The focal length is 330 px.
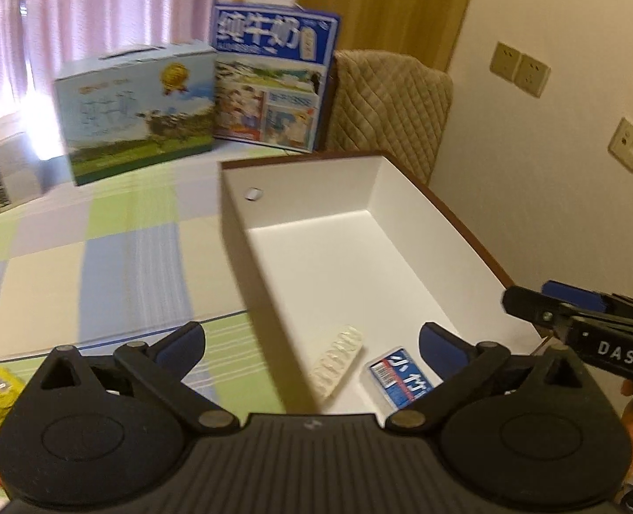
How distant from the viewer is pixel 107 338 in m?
0.301

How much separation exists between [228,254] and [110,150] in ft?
0.956

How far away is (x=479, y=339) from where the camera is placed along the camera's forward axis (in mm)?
355

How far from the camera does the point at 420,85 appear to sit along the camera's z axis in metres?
0.731

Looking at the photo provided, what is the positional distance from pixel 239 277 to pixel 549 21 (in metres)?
0.846

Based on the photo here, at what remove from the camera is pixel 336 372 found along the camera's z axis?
0.930ft

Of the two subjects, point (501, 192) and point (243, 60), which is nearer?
point (243, 60)

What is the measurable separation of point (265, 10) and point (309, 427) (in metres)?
0.576

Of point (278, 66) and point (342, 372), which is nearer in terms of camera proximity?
point (342, 372)

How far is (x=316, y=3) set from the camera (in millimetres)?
520

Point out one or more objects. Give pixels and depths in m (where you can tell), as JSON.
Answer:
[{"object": "cloth", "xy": [114, 264], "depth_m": 0.368}, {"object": "clear ribbed plastic strip", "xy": [337, 358]}]

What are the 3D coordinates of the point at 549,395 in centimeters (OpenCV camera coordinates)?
(5.5, 3.4, 5.9)

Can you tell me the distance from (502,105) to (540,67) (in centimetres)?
15.8

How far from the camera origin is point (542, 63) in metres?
0.529

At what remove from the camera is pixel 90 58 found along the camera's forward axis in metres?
0.375

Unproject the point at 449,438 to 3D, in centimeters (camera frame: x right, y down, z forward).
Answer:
(2.6, 3.5, 5.3)

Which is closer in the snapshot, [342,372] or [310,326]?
[342,372]

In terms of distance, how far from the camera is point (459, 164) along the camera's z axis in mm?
861
